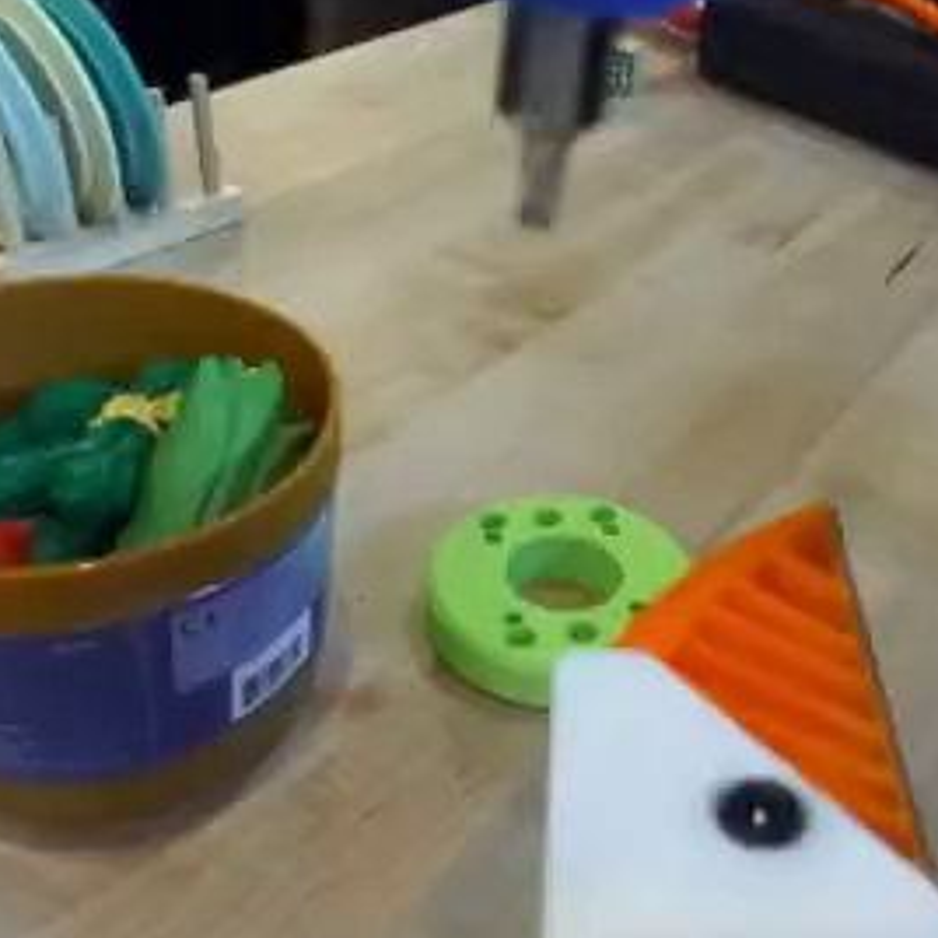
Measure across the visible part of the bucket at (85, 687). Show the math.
Actual span: about 15.7 cm
Edge pixels: (47, 281), (47, 827)
Apparent span = 827 - 281 = 546 px
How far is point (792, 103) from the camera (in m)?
0.838
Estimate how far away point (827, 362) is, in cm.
58.5
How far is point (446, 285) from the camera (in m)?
0.606
